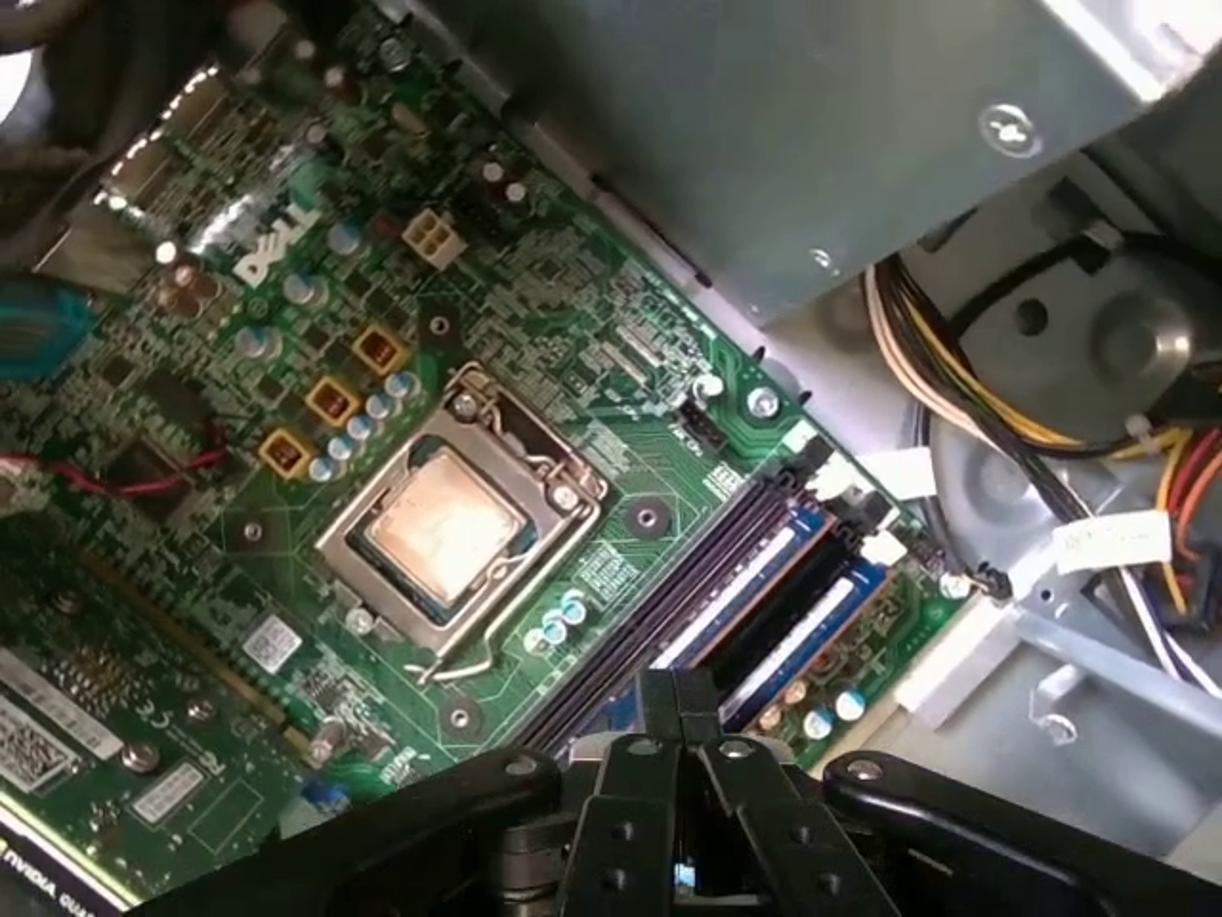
Between the CPU socket seen at [485, 497] and the green motherboard seen at [379, 304], how far is it, in millimeters?
58 mm or so.
Find the distance between the green motherboard seen at [379, 304] and the camera. Report lengths in millimeters.
198 mm or so.
Estimate the CPU socket's real width, not how big it looks in the image. Report lengths in millimeters.
Maybe 66 mm.
